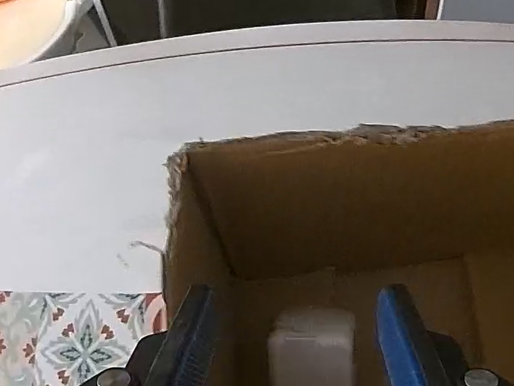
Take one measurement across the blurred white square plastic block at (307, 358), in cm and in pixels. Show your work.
Actual size ~ 4.8 cm
Edges: (268, 358), (353, 358)
Apparent size = 353 - 268 = 85 px
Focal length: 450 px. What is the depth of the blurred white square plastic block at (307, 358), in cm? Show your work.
Distance from the camera = focal length * actual size / apparent size = 450 * 4.8 / 85 = 25.4 cm
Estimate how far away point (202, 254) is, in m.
0.205
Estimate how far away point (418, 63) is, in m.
0.433
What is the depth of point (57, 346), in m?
0.286
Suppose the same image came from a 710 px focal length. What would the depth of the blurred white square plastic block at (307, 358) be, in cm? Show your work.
Distance from the camera = focal length * actual size / apparent size = 710 * 4.8 / 85 = 40.1 cm
